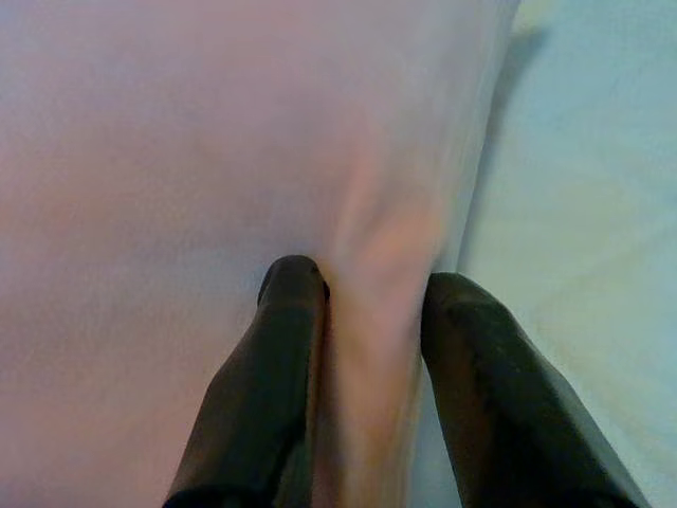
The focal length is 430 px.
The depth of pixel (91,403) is 8 centimeters.
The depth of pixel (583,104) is 22 centimeters.
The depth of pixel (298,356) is 6 centimeters.
